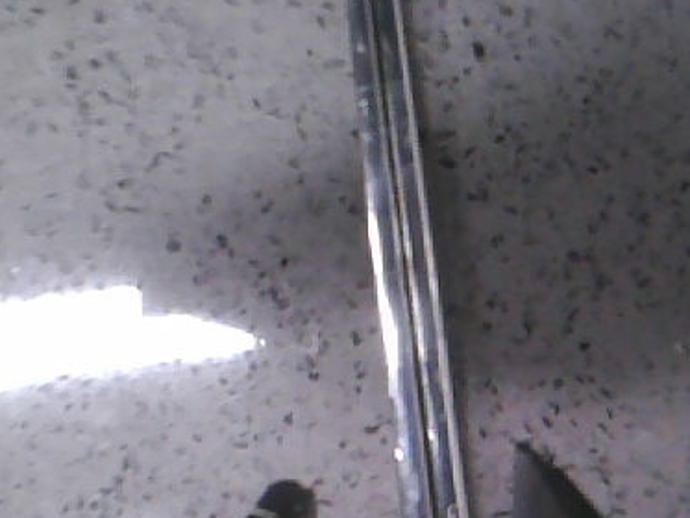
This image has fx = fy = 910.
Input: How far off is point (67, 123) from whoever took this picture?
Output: It's about 17.0 centimetres away.
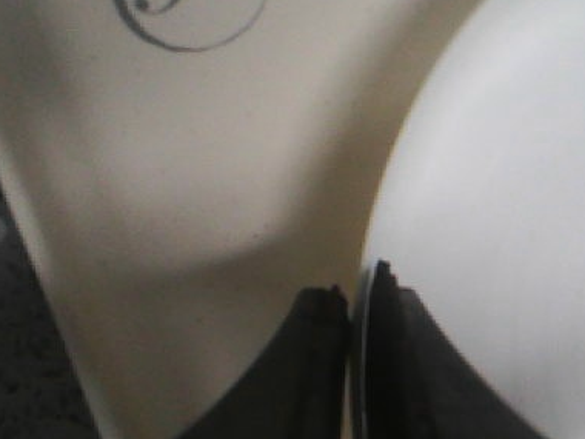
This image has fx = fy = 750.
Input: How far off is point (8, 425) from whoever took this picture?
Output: It's about 13.4 centimetres away.
